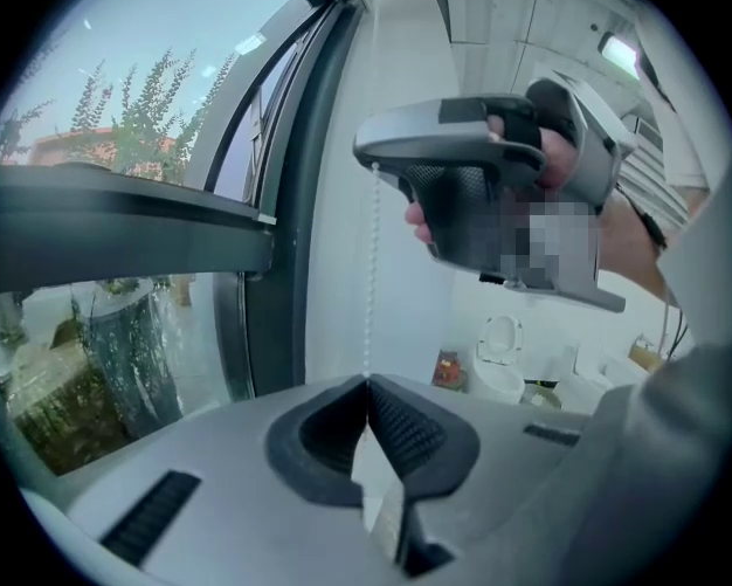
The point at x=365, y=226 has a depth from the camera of 0.253 meters.
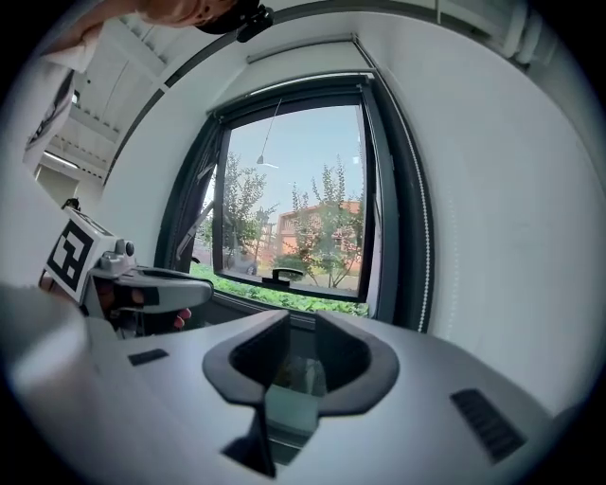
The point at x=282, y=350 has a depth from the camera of 0.088 meters.
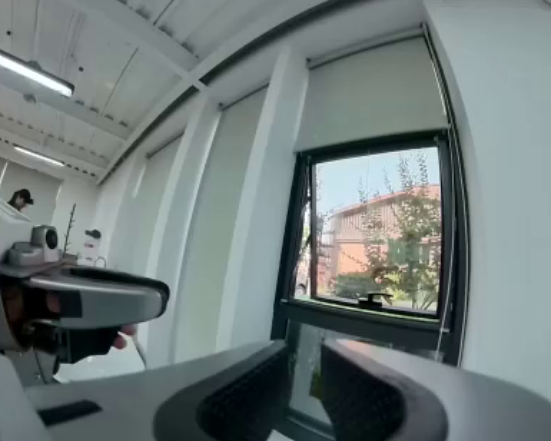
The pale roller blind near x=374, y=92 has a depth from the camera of 0.907 meters.
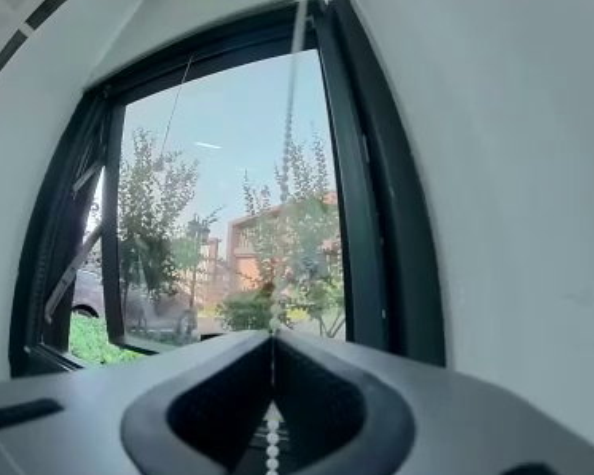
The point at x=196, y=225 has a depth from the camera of 0.536 meters.
